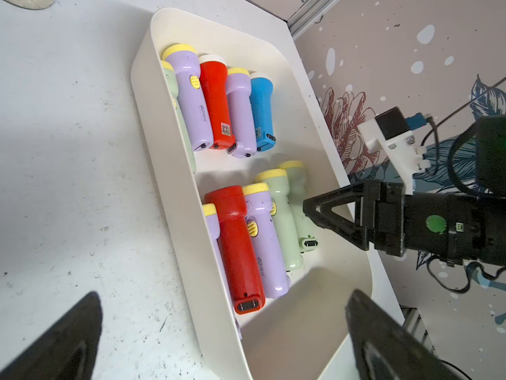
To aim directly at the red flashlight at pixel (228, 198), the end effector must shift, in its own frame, down.
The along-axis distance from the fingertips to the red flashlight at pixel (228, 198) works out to 6.5 inches.
